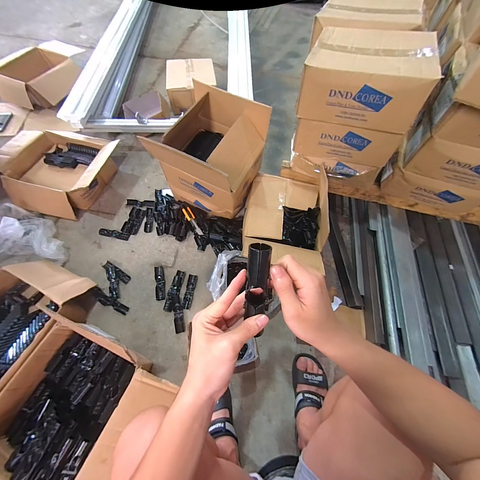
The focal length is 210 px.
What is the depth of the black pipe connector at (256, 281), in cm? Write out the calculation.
Endpoints: (261, 243), (257, 315)
Actual span ≈ 9.8 cm
Span in pixels = √((261 − 257)² + (315 − 243)²) = 72 px
Depth = focal length × actual span ÷ span in pixels = 210 × 9.8 ÷ 72 = 28.6 cm
